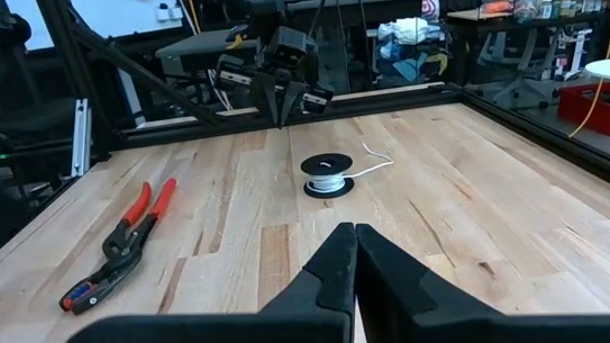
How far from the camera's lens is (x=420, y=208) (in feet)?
1.350

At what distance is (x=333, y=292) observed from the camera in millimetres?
64

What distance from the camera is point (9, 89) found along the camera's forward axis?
2.052 metres

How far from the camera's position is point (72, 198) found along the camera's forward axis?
0.560 meters

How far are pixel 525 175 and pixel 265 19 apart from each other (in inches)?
16.61

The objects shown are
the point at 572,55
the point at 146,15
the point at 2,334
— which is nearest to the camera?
the point at 2,334

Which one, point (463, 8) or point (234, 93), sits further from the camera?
point (463, 8)

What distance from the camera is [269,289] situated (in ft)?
1.072

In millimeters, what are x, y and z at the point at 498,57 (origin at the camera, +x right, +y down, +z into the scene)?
(1745, -1024, 3187)

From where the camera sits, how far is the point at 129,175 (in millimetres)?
615

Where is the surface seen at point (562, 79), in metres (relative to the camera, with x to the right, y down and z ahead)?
(2.448, -0.877, 3.320)

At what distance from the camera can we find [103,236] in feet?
1.472

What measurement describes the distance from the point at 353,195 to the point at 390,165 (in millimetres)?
97

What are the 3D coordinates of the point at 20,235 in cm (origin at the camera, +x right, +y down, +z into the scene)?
(-36.4, 8.2, 47.6)

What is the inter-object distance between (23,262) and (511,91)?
367.9 centimetres

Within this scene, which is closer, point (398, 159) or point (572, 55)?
point (398, 159)

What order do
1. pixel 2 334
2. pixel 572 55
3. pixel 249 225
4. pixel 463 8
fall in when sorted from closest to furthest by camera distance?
pixel 2 334 < pixel 249 225 < pixel 463 8 < pixel 572 55

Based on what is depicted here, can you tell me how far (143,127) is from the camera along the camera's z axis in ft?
2.666

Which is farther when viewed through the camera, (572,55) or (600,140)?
(572,55)

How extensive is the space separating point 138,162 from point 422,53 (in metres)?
2.836

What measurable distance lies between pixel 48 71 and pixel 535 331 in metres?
3.003

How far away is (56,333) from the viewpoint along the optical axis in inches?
12.36

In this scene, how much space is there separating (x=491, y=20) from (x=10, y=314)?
2.364m
